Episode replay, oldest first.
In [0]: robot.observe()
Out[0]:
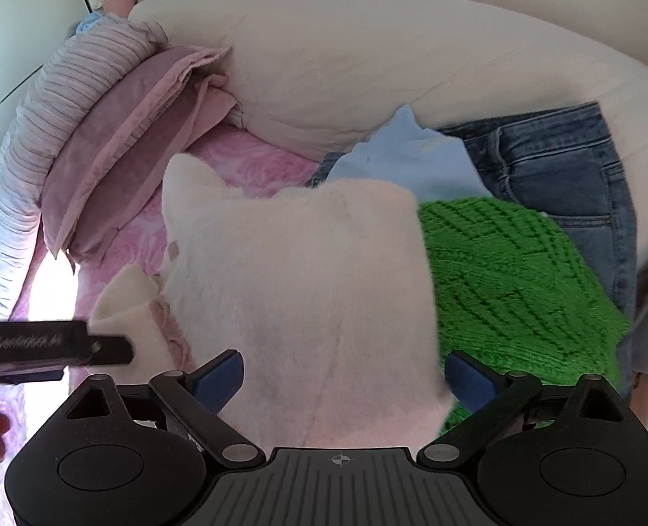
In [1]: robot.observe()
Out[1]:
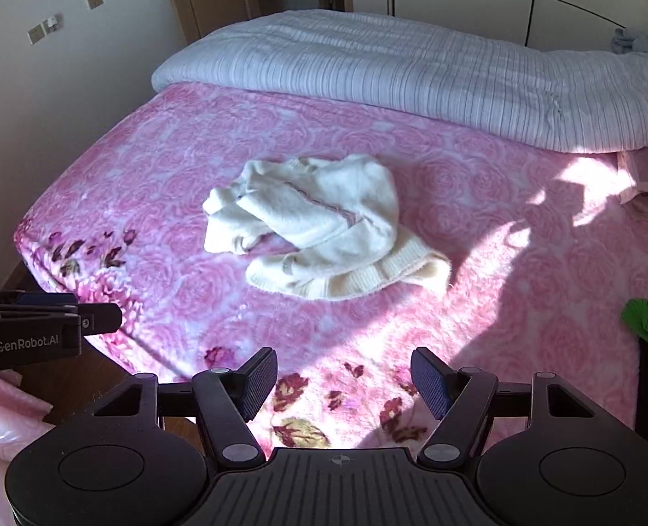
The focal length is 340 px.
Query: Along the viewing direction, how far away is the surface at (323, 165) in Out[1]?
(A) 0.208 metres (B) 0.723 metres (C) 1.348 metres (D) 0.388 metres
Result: B
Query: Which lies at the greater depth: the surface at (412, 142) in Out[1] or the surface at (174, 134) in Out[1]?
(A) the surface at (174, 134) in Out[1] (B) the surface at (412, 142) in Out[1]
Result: A
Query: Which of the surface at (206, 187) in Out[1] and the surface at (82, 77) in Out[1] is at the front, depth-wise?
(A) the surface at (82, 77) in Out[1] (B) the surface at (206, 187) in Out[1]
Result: B
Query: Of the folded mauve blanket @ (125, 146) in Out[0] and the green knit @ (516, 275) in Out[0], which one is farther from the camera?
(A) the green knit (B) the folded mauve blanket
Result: B
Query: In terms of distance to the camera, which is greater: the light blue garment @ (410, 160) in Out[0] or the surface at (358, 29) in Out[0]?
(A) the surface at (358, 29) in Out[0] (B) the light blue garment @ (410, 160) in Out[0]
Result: A
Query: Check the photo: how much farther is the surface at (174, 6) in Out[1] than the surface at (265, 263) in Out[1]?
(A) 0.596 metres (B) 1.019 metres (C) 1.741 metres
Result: B
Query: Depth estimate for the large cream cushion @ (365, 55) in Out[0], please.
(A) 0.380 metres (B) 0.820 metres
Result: A
